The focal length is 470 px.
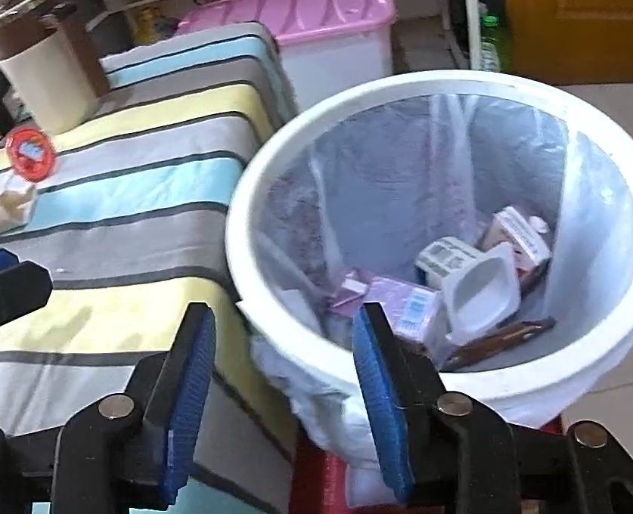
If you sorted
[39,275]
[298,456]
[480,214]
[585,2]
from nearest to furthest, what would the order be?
1. [39,275]
2. [480,214]
3. [298,456]
4. [585,2]

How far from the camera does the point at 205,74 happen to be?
0.399 metres

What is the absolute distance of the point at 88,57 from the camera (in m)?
0.339

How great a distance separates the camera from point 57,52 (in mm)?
341

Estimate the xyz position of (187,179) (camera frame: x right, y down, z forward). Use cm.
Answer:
(-8.5, -5.0, 29.6)

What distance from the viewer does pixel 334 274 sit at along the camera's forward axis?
352mm

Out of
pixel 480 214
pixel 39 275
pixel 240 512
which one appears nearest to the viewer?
pixel 39 275

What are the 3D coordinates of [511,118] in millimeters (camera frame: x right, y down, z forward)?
(142, -96, 304)

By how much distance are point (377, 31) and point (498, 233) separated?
0.692 meters

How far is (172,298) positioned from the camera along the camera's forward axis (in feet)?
0.766

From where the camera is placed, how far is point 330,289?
351 millimetres

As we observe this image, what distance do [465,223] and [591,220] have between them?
124 millimetres

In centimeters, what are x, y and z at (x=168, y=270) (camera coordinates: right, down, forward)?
(-8.1, 0.9, 24.7)

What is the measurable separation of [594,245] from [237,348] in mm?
223

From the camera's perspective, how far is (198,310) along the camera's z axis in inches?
4.49

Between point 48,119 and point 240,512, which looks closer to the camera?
point 240,512

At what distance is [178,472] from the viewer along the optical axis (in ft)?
0.241

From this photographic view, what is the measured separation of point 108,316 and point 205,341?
0.154m

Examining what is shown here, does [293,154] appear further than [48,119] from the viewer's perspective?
No

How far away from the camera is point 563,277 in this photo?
0.953 feet

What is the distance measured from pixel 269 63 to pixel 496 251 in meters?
0.290

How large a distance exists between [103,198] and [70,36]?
0.151 meters

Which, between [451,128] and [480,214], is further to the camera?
[480,214]
